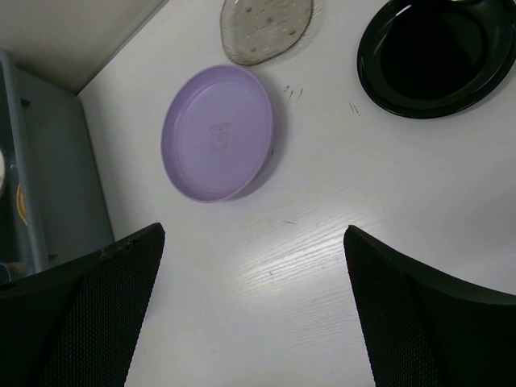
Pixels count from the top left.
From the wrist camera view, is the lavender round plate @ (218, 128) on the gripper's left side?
yes
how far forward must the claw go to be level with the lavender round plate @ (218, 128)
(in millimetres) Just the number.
292
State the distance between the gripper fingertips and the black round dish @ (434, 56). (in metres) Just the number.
0.305
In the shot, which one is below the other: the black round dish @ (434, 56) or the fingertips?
the fingertips
